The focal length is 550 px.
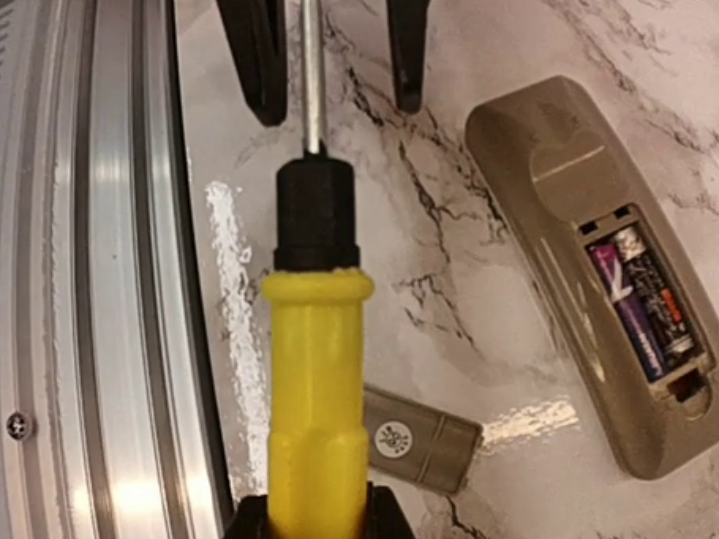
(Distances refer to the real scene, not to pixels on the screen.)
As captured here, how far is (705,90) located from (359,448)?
20.2cm

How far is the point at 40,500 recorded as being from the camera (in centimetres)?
16.6

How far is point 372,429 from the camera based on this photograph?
0.534ft

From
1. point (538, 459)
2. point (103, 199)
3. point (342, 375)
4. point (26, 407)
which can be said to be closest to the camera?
point (342, 375)

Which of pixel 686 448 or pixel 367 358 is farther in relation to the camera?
pixel 367 358

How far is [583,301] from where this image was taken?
0.150m

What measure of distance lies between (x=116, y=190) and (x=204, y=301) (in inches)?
2.50

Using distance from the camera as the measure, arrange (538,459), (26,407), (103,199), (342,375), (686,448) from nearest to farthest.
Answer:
(342,375)
(686,448)
(538,459)
(26,407)
(103,199)

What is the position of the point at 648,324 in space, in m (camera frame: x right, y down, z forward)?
(0.085, 0.017, 0.145)

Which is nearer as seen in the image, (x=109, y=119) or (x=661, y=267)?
(x=661, y=267)

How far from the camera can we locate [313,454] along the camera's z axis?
8.1cm

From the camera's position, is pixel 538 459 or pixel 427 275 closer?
pixel 538 459

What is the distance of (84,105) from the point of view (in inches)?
8.57

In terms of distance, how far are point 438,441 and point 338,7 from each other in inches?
6.98

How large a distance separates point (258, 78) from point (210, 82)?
0.427ft

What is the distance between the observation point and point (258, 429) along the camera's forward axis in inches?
6.60

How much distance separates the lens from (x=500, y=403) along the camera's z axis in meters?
0.162

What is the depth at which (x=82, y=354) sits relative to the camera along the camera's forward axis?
0.595ft

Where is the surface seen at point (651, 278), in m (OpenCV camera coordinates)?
(0.088, 0.004, 0.149)

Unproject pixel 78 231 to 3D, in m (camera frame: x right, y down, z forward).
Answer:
(-0.112, -0.014, 0.198)

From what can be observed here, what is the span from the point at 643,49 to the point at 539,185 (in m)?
0.099

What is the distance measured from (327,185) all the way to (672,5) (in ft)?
0.706

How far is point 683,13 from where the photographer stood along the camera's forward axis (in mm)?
199
